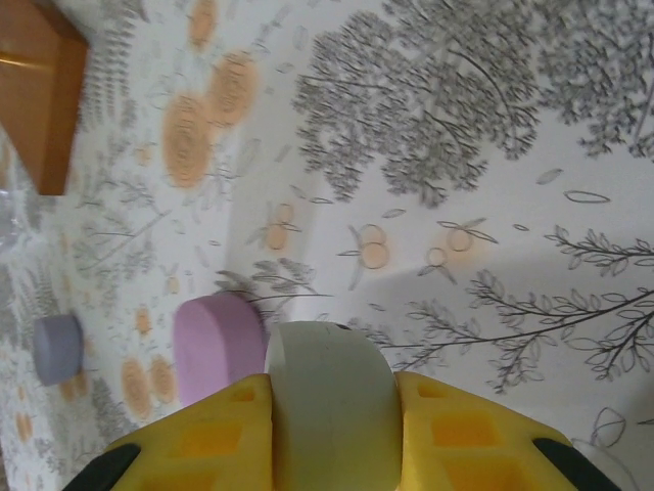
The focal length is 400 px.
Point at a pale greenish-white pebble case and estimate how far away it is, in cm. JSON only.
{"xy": [329, 393], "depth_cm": 7.8}
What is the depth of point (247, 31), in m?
0.163
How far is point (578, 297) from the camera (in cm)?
9.8
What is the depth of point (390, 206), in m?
0.130
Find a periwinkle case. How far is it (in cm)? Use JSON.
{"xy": [56, 349], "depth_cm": 30.4}
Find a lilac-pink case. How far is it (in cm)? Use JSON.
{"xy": [217, 347], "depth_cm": 15.6}
